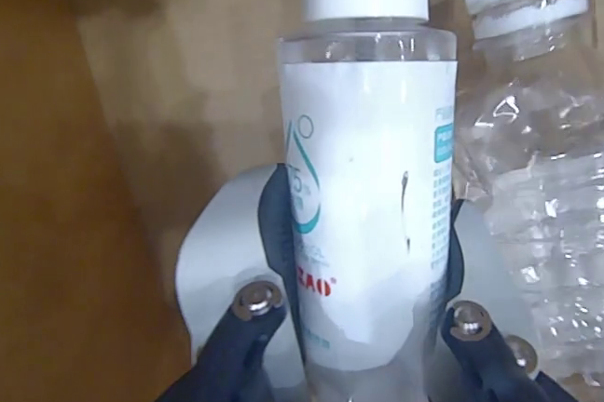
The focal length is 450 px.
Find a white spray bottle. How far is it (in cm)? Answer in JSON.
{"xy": [366, 75], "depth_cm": 8.4}
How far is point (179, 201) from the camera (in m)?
0.168
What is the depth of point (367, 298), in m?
0.099
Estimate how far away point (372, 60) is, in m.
0.083
